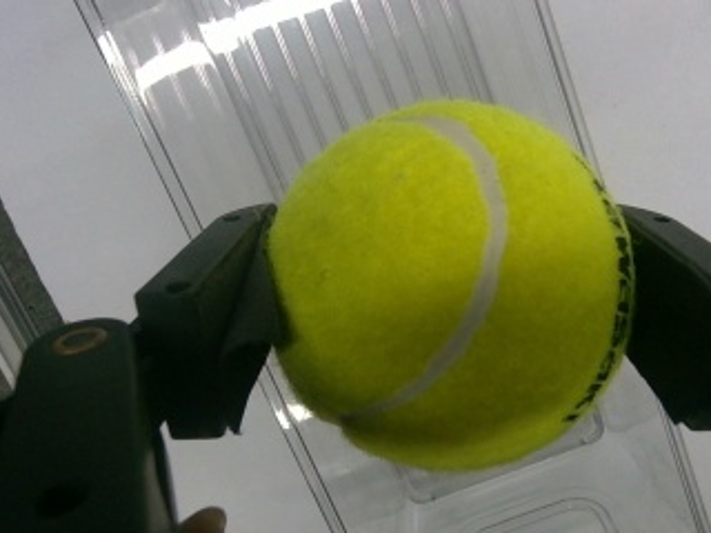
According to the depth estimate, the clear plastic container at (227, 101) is 181 mm from the camera.
